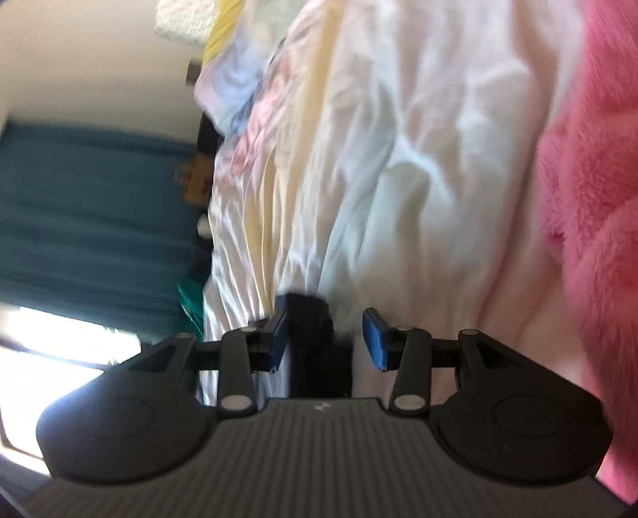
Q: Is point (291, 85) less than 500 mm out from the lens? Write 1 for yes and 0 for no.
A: 1
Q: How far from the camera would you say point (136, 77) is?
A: Roughly 1197 mm.
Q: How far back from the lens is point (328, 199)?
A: Roughly 273 mm.
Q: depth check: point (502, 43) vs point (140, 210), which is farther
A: Point (140, 210).
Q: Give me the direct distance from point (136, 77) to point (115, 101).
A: Roughly 304 mm.
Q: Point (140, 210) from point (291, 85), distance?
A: Roughly 1701 mm.
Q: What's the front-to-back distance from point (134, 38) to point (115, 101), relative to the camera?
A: Roughly 432 mm.
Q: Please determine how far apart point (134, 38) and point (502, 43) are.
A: Roughly 1550 mm.
